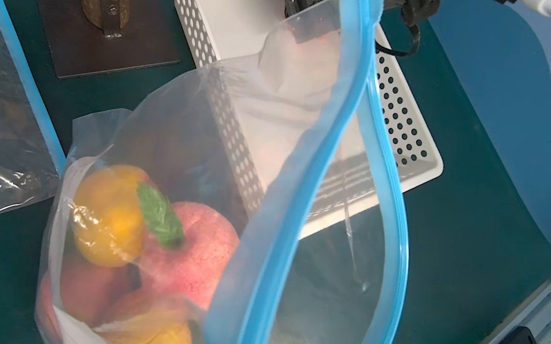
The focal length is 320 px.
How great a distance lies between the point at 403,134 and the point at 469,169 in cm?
19.0

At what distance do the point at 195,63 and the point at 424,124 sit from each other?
0.987 ft

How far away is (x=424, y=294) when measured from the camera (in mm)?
466

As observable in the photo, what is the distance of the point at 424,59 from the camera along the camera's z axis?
59.5 cm

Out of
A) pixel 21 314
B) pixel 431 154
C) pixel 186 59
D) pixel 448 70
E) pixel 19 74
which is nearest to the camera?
pixel 21 314

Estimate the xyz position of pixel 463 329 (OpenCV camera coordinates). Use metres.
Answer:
(0.255, 0.201, 0.482)

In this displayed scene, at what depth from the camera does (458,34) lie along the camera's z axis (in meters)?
0.620

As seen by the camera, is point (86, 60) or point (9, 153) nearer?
point (9, 153)

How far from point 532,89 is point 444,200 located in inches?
9.53

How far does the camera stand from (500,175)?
607mm

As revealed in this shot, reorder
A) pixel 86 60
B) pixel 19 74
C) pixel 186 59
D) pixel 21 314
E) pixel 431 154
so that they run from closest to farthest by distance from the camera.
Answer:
pixel 21 314 < pixel 19 74 < pixel 86 60 < pixel 186 59 < pixel 431 154

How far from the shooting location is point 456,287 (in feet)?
1.626

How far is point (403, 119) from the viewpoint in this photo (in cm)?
44.6

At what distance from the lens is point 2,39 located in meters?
0.276

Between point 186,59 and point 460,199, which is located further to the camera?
point 460,199

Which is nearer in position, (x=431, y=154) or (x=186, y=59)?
(x=186, y=59)

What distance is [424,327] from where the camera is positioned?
45.3cm

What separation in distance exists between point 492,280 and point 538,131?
25.4 centimetres

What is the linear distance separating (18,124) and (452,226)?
0.584m

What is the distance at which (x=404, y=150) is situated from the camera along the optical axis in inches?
17.80

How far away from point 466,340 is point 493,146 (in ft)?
1.059

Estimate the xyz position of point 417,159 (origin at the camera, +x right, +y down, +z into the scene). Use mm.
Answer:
(183, -17, 441)

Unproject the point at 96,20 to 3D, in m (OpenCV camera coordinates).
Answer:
(-0.200, -0.157, 0.321)
